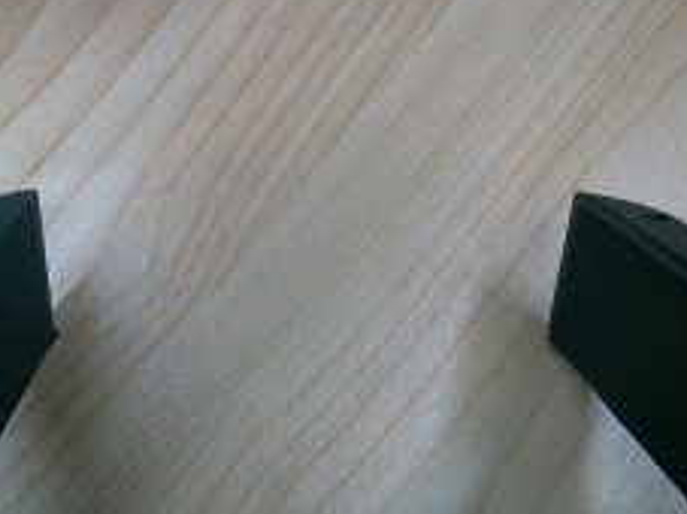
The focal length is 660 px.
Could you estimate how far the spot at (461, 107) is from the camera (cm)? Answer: 12.3
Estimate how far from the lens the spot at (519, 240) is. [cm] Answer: 11.4
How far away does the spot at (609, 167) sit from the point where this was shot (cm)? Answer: 12.2
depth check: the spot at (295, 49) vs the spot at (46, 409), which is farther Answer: spot at (295, 49)
